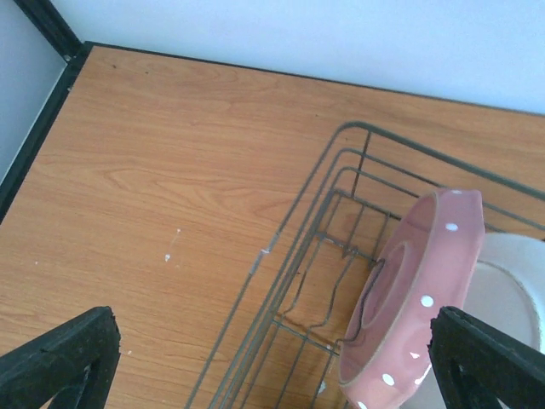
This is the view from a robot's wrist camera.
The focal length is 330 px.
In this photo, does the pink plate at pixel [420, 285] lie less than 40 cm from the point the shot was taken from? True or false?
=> True.
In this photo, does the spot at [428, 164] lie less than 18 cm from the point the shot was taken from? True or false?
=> False.
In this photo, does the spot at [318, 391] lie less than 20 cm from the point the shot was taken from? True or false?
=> False.
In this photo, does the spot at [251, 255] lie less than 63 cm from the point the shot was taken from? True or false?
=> True.
